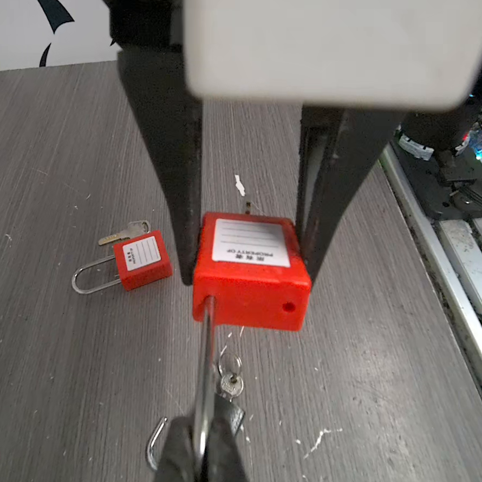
Query: Not the length, the width: how wide is the lock?
Result: ~3.7 cm.
